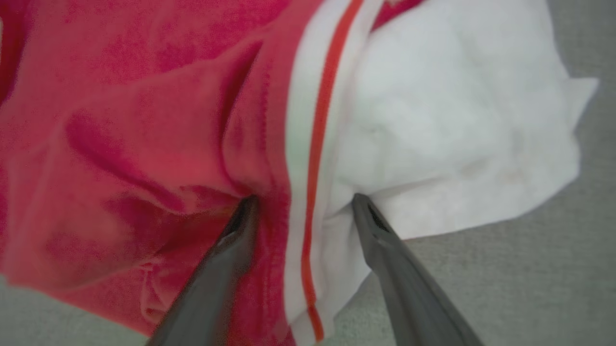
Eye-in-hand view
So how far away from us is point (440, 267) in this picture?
About 127 millimeters.
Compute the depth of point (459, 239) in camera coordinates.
About 129 millimeters.
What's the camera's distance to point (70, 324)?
About 144 millimeters.
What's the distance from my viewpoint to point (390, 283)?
About 70 millimeters.
